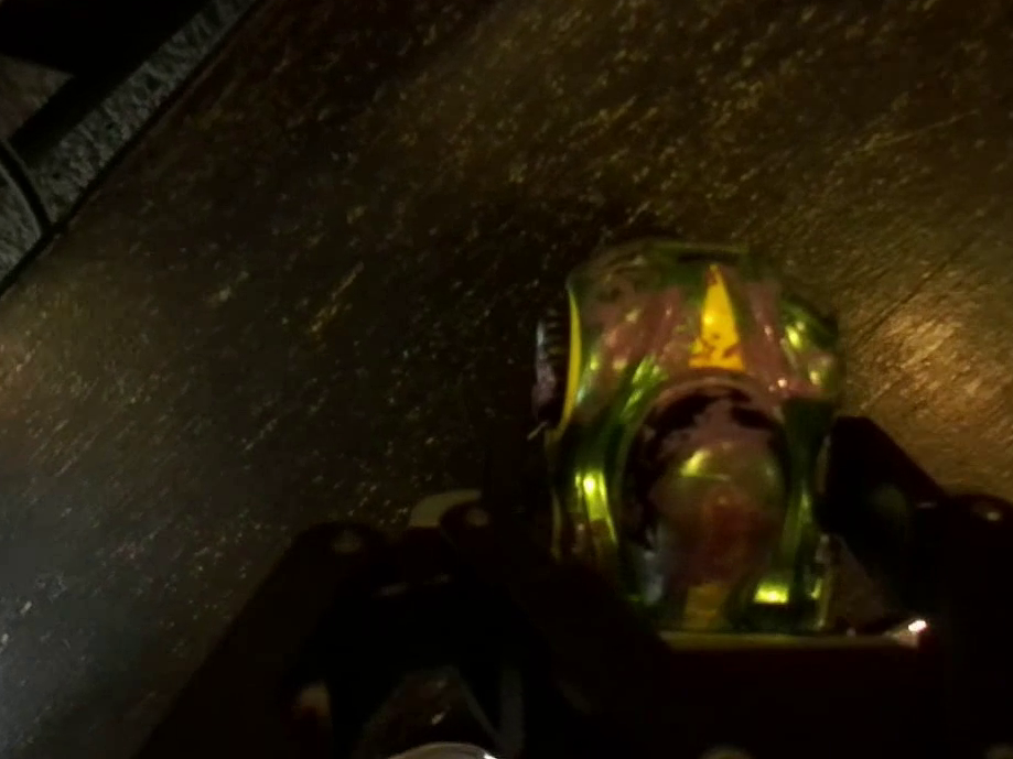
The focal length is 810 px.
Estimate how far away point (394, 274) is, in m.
0.201
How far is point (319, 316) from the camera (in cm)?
20.3
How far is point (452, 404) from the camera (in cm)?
20.9
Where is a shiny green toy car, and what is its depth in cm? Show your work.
Pixel: (688, 386)
Edge pixels: (549, 427), (824, 446)
Size in the image = sqrt((824 - 549)^2 + (446 - 427)^2) = 276 px
Real size ≈ 5.3 cm
Distance = focal length * real size / size in the image = 810 * 5.3 / 276 = 15.6 cm
